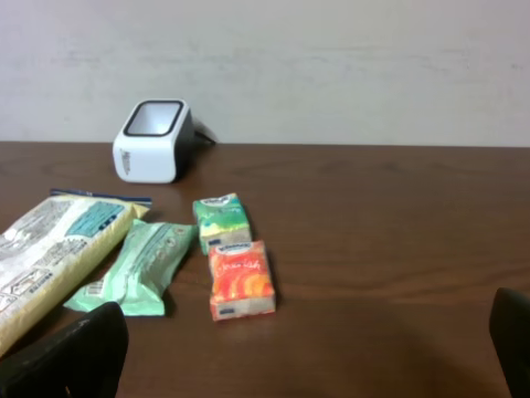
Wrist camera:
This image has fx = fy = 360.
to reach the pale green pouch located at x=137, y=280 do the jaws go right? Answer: No.
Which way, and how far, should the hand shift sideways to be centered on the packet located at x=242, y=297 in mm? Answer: Left: 47 millimeters.
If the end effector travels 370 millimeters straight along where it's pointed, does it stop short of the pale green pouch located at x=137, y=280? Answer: No.
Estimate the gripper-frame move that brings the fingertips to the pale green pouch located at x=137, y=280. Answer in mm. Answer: Left: 133 millimeters, down: 112 millimeters, forward: 165 millimeters.
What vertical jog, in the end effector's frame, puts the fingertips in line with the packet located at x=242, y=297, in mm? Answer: Down: 121 millimeters.
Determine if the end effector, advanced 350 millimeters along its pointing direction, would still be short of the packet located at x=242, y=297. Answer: No.
